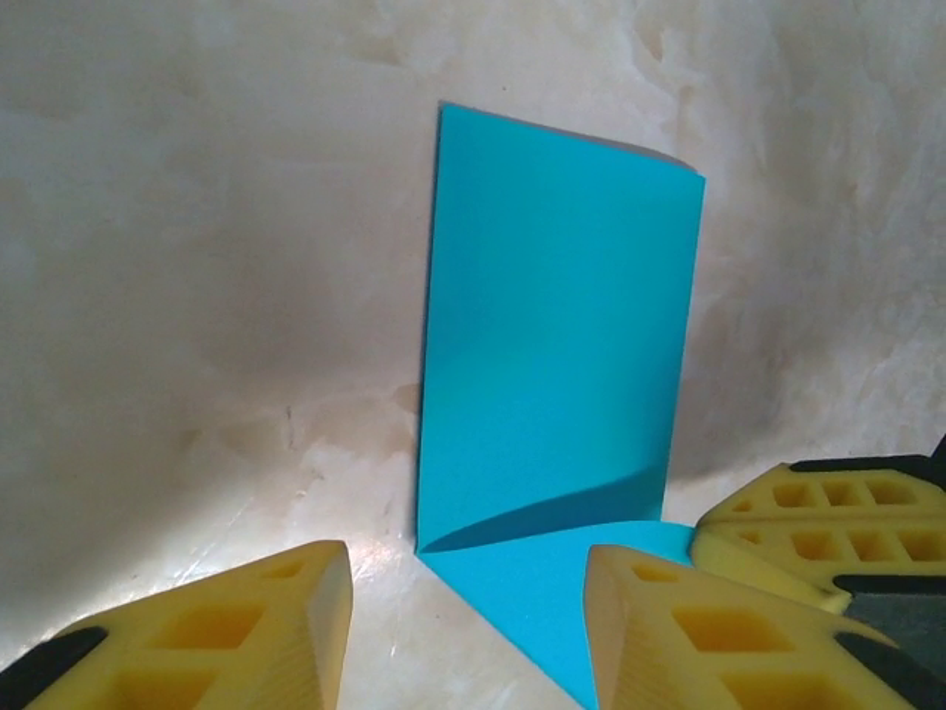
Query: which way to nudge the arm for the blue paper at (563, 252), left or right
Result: right
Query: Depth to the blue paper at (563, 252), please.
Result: 149 mm
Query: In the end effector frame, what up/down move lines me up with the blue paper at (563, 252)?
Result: up: 31 mm
